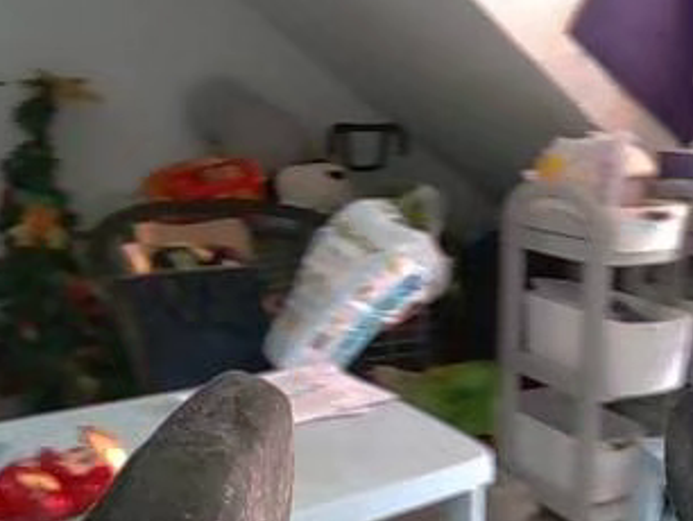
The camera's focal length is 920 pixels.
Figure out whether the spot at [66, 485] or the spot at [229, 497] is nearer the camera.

The spot at [229, 497]

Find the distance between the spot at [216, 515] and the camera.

69 mm

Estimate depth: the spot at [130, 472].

78 mm

